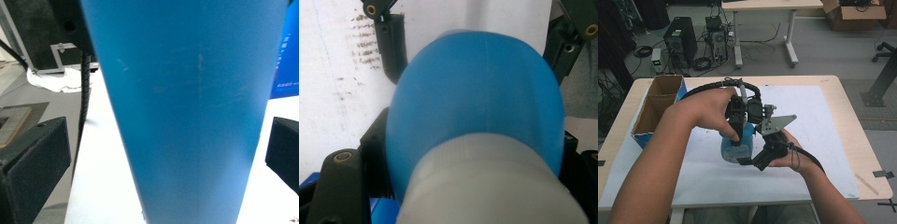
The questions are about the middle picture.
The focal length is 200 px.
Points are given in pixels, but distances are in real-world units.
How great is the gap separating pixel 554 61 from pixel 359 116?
288 millimetres

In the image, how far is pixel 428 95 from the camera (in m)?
0.08

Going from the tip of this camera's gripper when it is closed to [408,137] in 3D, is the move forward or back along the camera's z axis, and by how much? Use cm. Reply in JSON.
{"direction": "back", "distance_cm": 3.1}

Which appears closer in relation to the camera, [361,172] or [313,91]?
[361,172]

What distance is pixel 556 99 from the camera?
84mm

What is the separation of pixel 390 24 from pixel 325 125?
0.930ft

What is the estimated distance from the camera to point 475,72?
80 millimetres

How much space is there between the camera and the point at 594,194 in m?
0.07

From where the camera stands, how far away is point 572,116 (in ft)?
1.44

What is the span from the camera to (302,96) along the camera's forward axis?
31.0 centimetres

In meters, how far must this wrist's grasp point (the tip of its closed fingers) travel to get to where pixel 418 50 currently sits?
0.19

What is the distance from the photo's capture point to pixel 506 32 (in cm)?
26.2

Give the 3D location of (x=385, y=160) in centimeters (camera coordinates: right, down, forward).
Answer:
(-2.9, 2.3, 9.2)

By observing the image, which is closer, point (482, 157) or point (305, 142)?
point (482, 157)

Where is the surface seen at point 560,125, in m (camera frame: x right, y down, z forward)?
(0.046, 0.006, 0.085)

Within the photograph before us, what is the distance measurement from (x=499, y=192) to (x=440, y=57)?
56 mm

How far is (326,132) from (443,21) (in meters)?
0.26

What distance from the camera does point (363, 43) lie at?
10.80 inches

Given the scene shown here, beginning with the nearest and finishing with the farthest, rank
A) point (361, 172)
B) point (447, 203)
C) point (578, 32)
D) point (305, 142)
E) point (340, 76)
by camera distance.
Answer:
point (447, 203) < point (361, 172) < point (578, 32) < point (340, 76) < point (305, 142)

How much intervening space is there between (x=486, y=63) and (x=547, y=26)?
0.23 meters

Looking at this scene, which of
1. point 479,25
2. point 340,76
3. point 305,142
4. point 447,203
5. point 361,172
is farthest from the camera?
point 305,142

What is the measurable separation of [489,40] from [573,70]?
1.201ft

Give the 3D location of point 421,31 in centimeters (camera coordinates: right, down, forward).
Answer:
(-3.5, -10.7, 26.6)

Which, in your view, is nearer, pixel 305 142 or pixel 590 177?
pixel 590 177

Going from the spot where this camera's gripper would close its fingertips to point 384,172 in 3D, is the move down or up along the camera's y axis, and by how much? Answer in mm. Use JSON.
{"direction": "down", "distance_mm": 20}

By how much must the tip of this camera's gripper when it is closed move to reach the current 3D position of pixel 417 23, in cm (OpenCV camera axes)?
(-4.4, -12.3, 14.9)

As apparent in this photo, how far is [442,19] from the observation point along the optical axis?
0.26m
